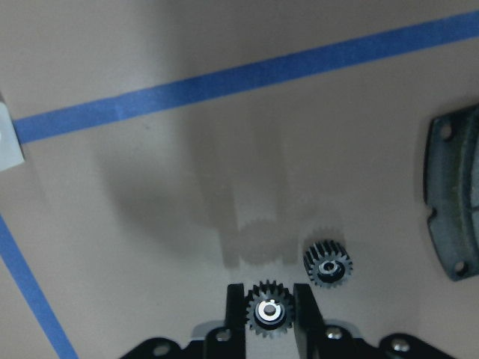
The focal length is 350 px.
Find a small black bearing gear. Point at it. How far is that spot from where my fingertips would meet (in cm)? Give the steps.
Where the fingertips would meet: pixel (268, 305), depth ≈ 16.0 cm
Small black bearing gear: pixel (265, 295), depth ≈ 14.4 cm
Forward = object depth - fingertip depth = 14.4 - 16.0 = -1.6 cm
Right of the fingertips ≈ -0.3 cm
Down from the fingertips ≈ -1.0 cm
Total distance = sqrt(forward^2 + right^2 + down^2) = sqrt((-1.6)^2 + (-0.3)^2 + (-1.0)^2) = 1.9 cm
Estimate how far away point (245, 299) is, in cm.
14.4
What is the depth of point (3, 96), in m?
0.137
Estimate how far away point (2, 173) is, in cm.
14.8
